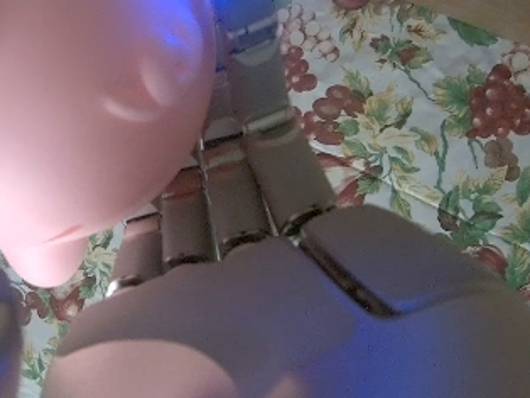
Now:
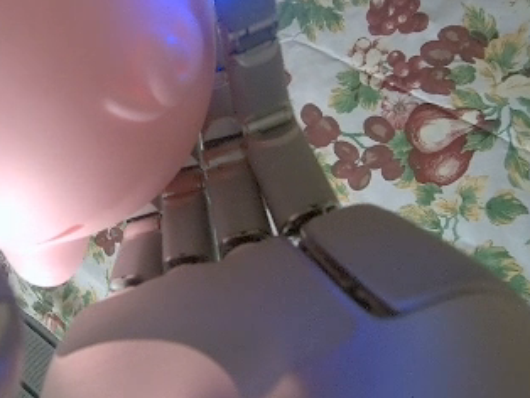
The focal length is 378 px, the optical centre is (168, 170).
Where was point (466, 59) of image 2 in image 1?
[350, 114]
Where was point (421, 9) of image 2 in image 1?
[310, 70]
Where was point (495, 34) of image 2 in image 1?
[370, 92]
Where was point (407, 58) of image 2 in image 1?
[303, 113]
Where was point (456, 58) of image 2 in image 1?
[342, 113]
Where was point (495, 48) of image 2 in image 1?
[371, 104]
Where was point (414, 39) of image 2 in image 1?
[306, 97]
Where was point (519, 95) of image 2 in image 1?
[394, 144]
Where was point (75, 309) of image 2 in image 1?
out of view
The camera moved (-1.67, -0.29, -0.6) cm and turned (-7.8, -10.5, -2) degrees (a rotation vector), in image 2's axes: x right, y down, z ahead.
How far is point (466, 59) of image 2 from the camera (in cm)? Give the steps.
In image 1: (350, 114)
Lens distortion: small, but non-square pixels can throw off triangulation
Depth by eye ≈ 41.7 cm
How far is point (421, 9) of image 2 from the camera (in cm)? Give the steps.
In image 1: (310, 70)
Lens distortion: small, but non-square pixels can throw off triangulation
Depth by eye ≈ 42.7 cm
